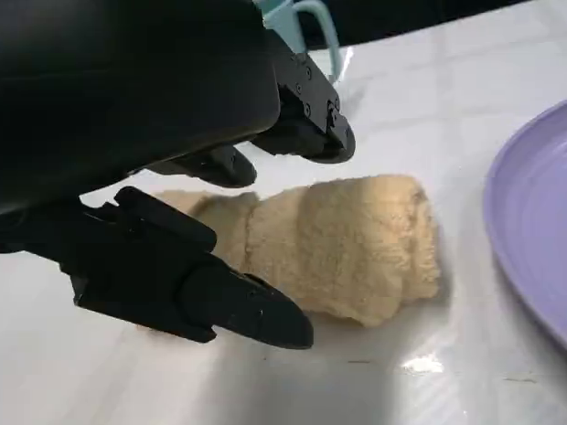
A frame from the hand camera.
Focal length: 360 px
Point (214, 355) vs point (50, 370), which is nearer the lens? Between point (214, 355) and point (50, 370), the one closer to the camera is point (214, 355).
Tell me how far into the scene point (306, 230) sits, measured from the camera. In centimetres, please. The camera sees point (306, 230) at a depth of 15.9cm.
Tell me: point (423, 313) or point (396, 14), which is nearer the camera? Of point (423, 313) and point (396, 14), nearest the camera position is point (423, 313).
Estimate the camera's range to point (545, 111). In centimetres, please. Point (545, 111) lies at roughly 18.6cm from the camera.
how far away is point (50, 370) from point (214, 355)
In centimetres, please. The actual distance between point (214, 355) and point (50, 370) is close to 12.2cm.
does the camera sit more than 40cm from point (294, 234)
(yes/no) No
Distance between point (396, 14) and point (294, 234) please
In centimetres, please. The direct distance between point (396, 14) and point (294, 234) works out to 58.9cm.
